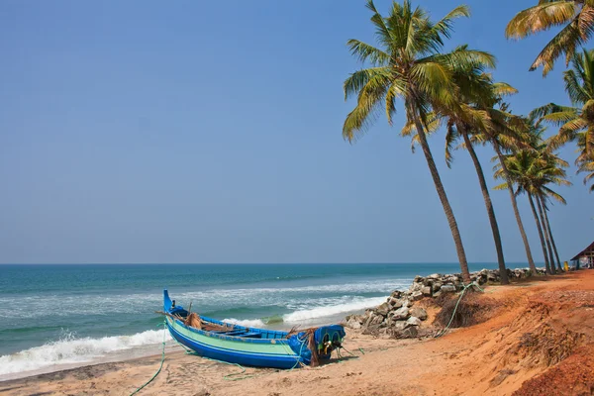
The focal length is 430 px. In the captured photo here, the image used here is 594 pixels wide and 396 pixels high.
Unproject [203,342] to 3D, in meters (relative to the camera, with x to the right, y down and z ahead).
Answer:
(-2.93, 4.51, 13.49)

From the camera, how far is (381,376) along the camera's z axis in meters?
8.19

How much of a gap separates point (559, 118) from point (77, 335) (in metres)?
24.7

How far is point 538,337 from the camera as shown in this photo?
20.5ft

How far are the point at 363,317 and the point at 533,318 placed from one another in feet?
33.0

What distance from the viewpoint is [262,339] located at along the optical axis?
11.9m

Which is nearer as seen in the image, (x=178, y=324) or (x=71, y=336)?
(x=178, y=324)

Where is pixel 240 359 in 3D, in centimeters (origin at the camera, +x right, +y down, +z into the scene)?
(-163, 462, 1231)

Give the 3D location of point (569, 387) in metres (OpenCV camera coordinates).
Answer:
(2.95, 2.05, 4.66)

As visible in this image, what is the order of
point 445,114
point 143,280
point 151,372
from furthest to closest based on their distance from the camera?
point 143,280, point 445,114, point 151,372

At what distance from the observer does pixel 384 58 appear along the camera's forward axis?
52.5 ft

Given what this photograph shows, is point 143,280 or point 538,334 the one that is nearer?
point 538,334

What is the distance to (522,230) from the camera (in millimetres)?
24453

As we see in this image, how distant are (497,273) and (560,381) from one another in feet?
73.0

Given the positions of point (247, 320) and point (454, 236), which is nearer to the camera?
point (454, 236)

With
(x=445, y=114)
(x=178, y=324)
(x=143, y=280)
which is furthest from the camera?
(x=143, y=280)

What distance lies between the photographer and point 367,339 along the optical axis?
14.5m

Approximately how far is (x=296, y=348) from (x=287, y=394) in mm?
2631

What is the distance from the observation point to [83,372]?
41.8 feet

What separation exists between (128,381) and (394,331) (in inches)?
330

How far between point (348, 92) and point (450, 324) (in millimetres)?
8851

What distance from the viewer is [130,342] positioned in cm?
1820

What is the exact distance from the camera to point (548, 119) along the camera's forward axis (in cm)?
2030
